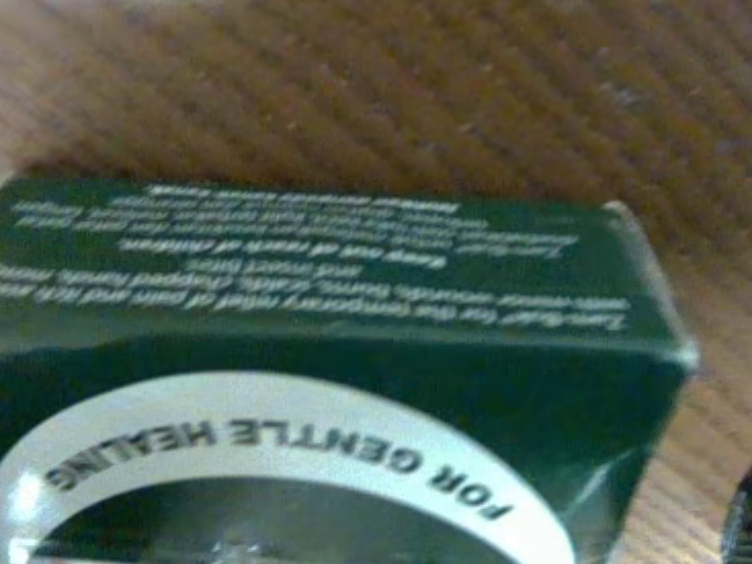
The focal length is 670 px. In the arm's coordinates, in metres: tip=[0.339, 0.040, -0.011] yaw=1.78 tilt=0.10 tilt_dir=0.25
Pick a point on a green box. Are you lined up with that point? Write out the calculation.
Green box: at (294, 407)
Going straight down, the gripper lands at: (386, 503)
Error right in the picture ≈ -0.007 m
Error up in the picture ≈ 0.044 m
Picture right, in the arm's axes = (cos(yaw), sin(yaw)) = (cos(1.78), sin(1.78)) = (-0.208, 0.978)
Picture up, in the arm's axes = (-sin(yaw), cos(yaw)) = (-0.978, -0.208)
Move = error right · picture right + error up · picture up = -0.007 · (-0.208, 0.978) + 0.044 · (-0.978, -0.208) = (-0.042, -0.016) m
Target = tip + move = (0.339, 0.040) + (-0.042, -0.016) = (0.297, 0.024) m
Distance to move = √((-0.042)² + (-0.016)²) = 0.045 m
Lined up (within 0.02 m)? 0.045 ≥ 0.02, so no
